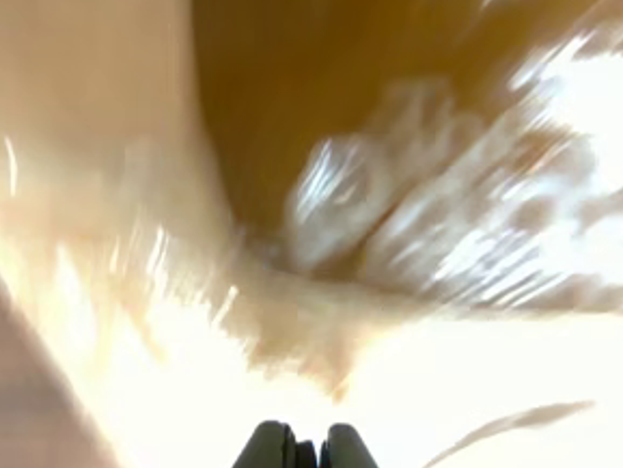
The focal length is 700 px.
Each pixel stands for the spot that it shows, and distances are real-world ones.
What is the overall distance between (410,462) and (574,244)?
5.6 cm

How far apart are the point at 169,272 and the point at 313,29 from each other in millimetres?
45

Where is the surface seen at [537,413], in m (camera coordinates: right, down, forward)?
(0.039, 0.031, 0.122)

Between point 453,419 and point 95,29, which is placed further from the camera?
point 453,419

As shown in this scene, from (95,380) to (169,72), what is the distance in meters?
0.063

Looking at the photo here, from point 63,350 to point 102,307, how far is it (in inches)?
0.57

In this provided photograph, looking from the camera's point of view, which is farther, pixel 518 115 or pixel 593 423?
pixel 593 423

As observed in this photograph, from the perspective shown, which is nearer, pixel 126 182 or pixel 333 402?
pixel 126 182

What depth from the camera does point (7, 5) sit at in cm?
8.4

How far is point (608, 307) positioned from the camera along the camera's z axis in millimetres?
106

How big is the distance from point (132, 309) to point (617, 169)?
0.246 ft

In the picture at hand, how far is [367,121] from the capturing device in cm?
9.1

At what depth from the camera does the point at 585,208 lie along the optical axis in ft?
0.310

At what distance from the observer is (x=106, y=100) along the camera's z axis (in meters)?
0.092

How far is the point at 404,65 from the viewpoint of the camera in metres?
0.086

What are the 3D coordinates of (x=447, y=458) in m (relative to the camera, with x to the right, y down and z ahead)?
(0.025, 0.041, 0.131)

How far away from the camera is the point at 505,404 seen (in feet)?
0.398

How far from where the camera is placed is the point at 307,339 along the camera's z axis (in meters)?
0.115

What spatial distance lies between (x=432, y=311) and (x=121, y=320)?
0.050 metres

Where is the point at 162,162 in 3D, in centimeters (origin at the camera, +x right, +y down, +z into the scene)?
(-2.1, -1.0, 9.7)

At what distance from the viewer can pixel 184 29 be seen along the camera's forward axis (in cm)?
8.6
